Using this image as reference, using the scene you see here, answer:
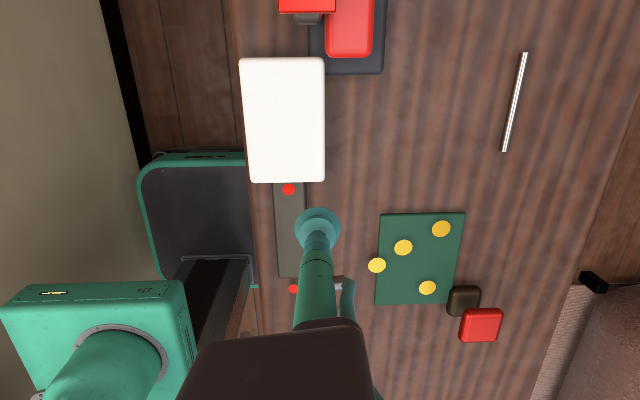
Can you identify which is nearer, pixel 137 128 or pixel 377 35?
pixel 377 35

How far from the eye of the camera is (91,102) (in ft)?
3.294

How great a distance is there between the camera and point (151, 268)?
4.444 feet

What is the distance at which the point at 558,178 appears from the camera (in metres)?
0.615

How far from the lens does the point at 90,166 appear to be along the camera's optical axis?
3.257ft

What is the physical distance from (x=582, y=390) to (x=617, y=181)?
3.570 feet

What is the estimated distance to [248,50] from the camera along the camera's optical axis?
1.676 feet

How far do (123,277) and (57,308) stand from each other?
62.5 centimetres

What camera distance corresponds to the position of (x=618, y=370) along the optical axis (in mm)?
1500

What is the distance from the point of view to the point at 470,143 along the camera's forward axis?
0.583 meters

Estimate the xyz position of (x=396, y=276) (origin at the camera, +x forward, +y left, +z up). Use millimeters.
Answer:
(677, -159, -159)

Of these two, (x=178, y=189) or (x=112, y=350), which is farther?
(x=178, y=189)

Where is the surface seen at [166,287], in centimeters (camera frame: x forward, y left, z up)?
(62.0, 29.2, -16.7)

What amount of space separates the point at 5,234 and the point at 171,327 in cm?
45.7

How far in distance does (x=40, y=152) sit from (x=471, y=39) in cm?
99.0

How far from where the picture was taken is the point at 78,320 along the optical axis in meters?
0.585

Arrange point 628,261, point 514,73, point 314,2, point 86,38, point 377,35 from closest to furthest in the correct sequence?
point 314,2 → point 377,35 → point 514,73 → point 86,38 → point 628,261

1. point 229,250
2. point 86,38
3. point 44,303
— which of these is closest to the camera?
point 44,303

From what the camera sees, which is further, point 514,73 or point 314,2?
point 514,73

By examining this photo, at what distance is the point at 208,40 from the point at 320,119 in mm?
916

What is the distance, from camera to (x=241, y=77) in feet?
1.615

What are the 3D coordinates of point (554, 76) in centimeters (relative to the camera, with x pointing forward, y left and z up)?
(54.2, -39.1, 20.6)

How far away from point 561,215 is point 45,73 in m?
1.246
